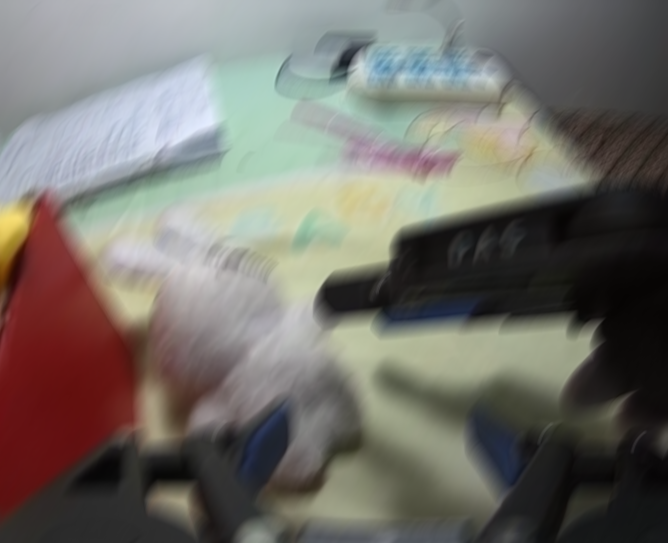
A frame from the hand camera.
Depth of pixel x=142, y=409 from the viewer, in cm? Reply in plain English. Looks like 22 cm.
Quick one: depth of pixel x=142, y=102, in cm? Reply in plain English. Estimated at 44 cm.
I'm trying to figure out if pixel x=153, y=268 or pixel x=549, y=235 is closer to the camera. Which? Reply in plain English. Should be pixel x=549, y=235.
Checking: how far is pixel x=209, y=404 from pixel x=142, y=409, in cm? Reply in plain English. My estimate is 7 cm.
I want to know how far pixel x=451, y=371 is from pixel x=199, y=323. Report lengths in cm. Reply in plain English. Roughly 14 cm in a straight line.
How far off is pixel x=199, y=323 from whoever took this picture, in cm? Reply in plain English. About 19 cm from the camera.
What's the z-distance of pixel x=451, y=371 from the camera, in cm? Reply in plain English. It's roughly 24 cm from the lens.
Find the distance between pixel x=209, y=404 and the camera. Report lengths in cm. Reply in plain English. 19 cm, roughly.
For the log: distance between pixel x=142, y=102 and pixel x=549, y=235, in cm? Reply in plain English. Around 49 cm, point to point.
